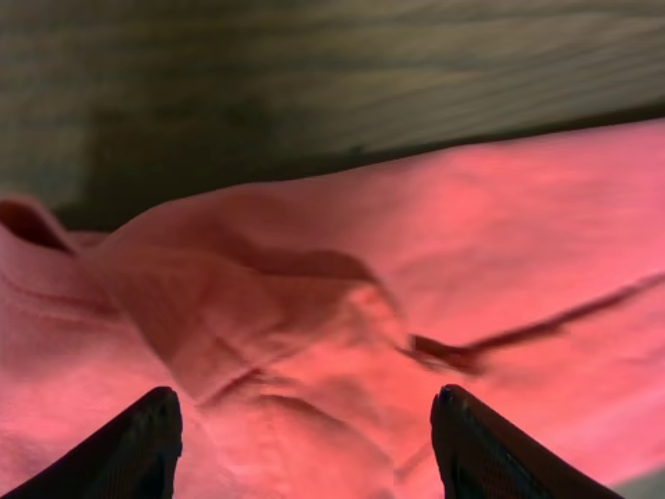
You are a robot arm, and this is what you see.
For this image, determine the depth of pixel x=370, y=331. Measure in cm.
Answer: Roughly 16.6 cm.
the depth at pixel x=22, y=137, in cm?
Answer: Its depth is about 16.3 cm.
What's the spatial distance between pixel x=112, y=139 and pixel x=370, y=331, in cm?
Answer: ~12.3 cm
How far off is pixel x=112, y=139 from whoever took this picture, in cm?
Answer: 16.9 cm, roughly.
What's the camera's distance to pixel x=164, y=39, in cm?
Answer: It's 17.0 cm away.
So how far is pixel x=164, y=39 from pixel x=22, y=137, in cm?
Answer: They're about 6.5 cm apart.
